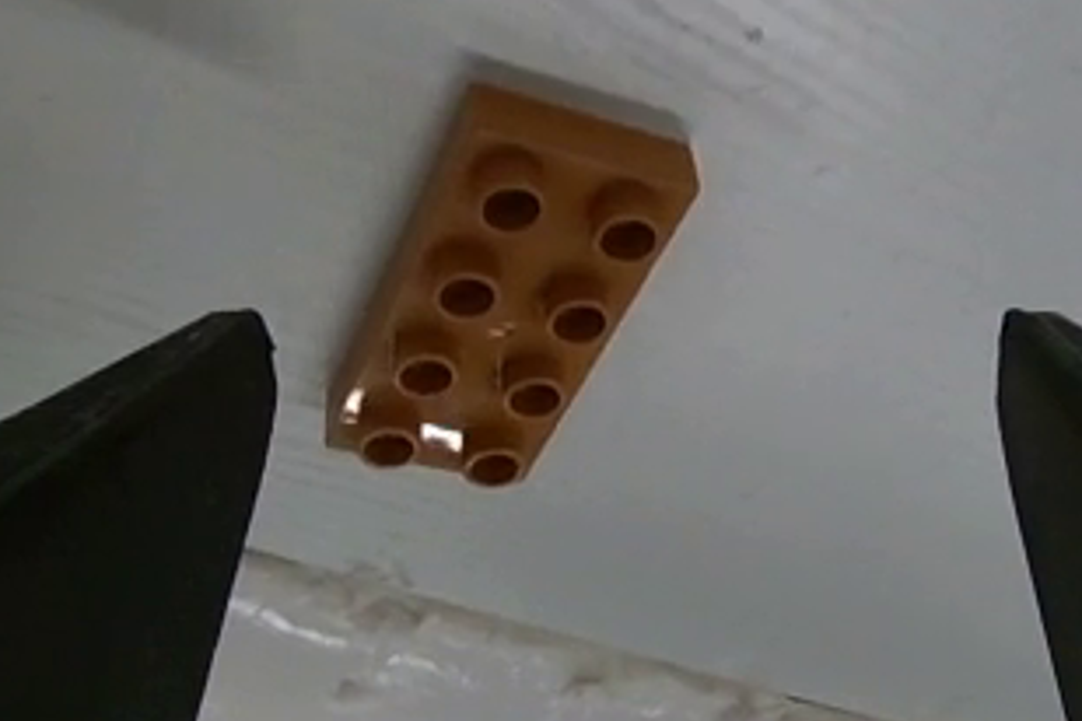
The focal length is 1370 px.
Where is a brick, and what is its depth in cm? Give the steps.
Position in the image: (516, 278)
Edge pixels: (401, 238), (612, 333)
Apparent size = √((612 − 401)² + (333 − 238)²) = 231 px
Real size ≈ 3.2 cm
Depth = focal length × real size ÷ apparent size = 1370 × 3.2 ÷ 231 = 19.0 cm
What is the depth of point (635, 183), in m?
0.178
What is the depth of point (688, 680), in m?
0.274
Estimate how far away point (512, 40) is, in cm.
17.1
